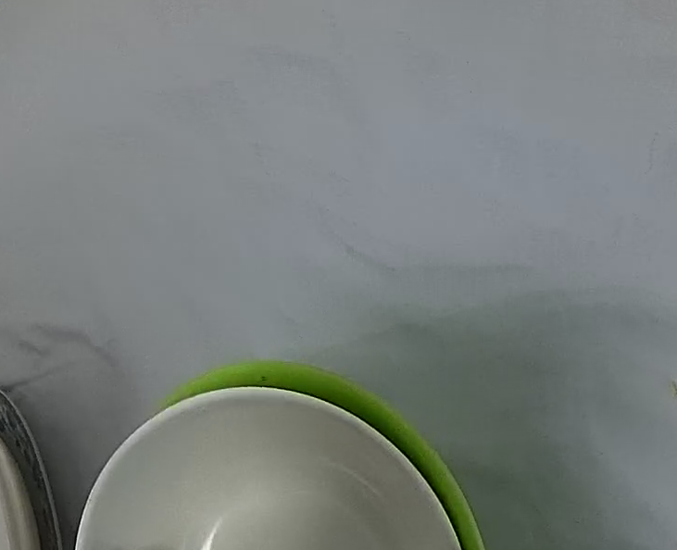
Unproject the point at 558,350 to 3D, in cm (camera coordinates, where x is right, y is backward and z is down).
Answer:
(5.2, -12.6, 1.7)

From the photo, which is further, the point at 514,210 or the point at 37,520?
the point at 37,520

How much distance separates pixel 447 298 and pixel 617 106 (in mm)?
69

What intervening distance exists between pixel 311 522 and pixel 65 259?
153 millimetres

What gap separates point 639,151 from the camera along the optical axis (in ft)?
0.418

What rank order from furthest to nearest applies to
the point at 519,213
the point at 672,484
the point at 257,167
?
the point at 257,167
the point at 519,213
the point at 672,484

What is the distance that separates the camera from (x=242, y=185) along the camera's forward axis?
7.09 inches

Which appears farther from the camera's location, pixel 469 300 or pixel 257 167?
pixel 257 167

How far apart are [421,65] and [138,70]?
0.436 feet

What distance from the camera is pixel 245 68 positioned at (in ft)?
0.640

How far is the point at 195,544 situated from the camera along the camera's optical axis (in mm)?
151

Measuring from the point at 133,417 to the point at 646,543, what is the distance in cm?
16.4

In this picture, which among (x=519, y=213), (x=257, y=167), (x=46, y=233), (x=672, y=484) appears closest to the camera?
(x=672, y=484)

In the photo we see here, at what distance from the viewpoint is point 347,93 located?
0.560 feet

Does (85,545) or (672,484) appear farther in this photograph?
(85,545)

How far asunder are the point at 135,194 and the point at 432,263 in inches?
4.78

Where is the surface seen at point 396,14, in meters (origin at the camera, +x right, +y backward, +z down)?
(0.014, -0.171, -0.086)

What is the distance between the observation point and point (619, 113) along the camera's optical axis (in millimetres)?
132

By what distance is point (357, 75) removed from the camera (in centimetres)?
17.1

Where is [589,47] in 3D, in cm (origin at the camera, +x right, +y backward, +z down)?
(6.5, -14.0, -6.8)

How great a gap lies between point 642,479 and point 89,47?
302mm

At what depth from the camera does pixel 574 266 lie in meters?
0.129

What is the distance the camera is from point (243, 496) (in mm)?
148
